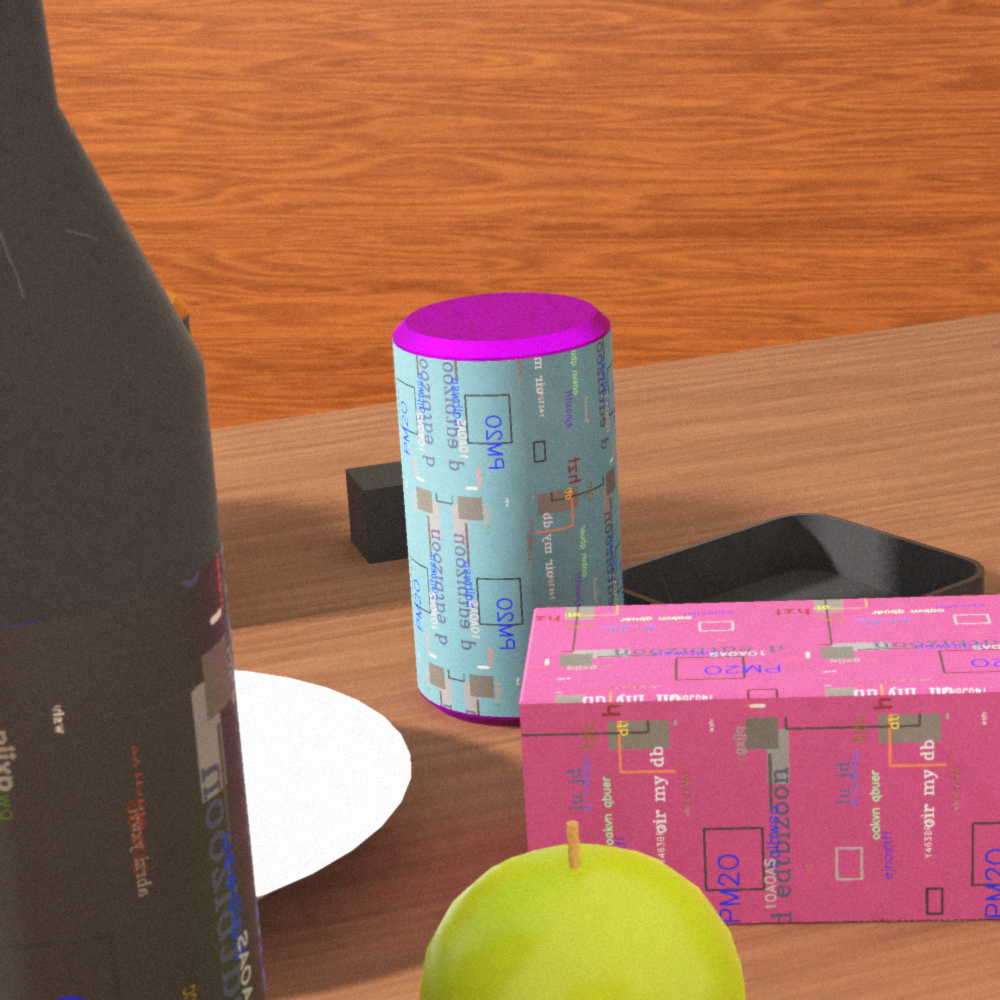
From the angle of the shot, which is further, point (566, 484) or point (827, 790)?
point (566, 484)

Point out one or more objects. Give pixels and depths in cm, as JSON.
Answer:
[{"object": "can", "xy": [503, 485], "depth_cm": 75.0}]

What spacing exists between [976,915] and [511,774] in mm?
157

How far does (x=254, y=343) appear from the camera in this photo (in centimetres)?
359.1

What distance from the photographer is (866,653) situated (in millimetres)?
651

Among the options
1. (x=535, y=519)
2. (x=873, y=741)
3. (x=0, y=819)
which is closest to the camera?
(x=0, y=819)

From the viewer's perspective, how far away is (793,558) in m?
0.885

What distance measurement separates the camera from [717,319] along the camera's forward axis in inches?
134.44

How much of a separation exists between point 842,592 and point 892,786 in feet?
0.762

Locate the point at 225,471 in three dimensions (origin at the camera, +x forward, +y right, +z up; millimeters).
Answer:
(1044, -112, 12)

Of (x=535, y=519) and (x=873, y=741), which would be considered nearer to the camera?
(x=873, y=741)

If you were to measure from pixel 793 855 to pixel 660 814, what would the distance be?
0.035 metres

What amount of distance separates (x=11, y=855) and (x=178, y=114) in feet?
10.209

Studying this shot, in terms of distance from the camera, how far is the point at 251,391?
3.616 meters

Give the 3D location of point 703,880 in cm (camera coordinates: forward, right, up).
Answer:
(64.7, 5.2, -9.7)

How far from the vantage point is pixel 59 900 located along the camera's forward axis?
479 millimetres

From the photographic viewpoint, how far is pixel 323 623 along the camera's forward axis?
34.35 inches

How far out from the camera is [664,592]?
2.794 feet
